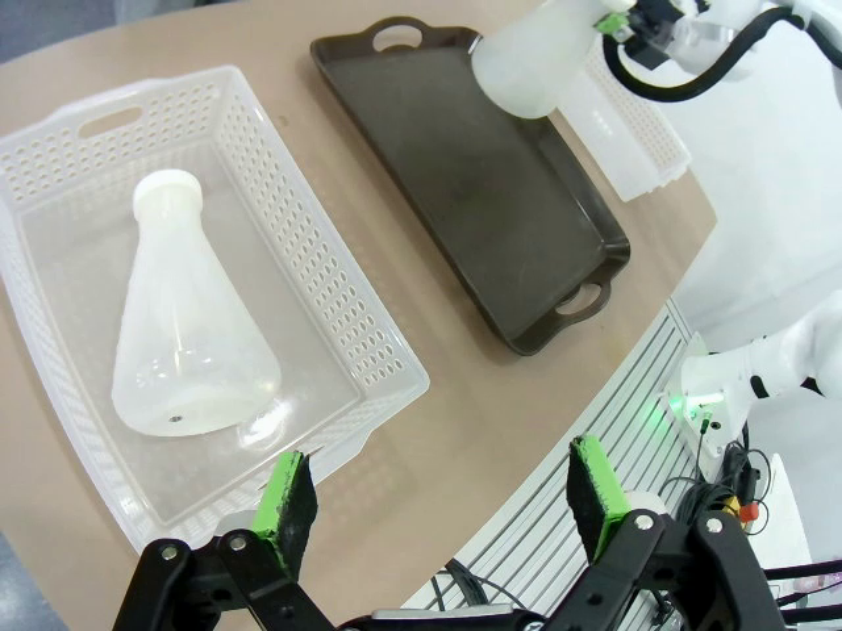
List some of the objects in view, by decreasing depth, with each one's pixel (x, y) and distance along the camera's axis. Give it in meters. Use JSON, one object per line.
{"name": "white plastic basket", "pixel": [630, 140], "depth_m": 0.595}
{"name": "dark brown tray", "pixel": [522, 228], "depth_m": 0.520}
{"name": "white plastic basket", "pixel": [67, 229], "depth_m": 0.283}

